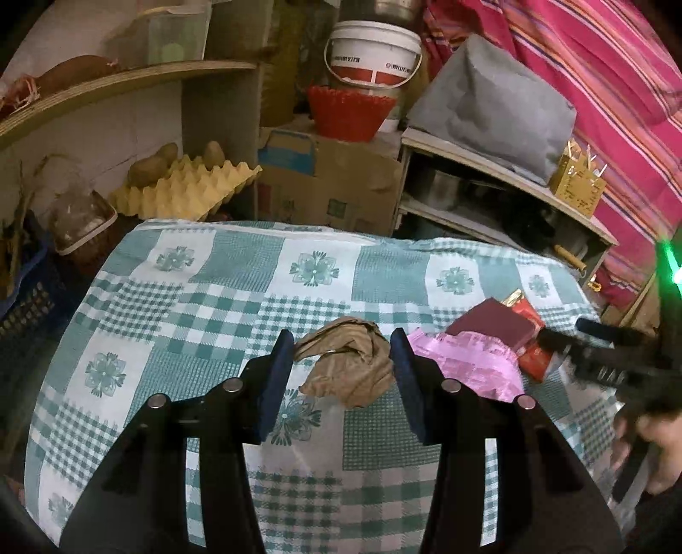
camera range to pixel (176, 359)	170 mm
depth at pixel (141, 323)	184 mm
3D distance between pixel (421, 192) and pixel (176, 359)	761 mm
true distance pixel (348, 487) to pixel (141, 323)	214 mm
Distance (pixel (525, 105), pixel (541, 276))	527 mm
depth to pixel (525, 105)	478 mm
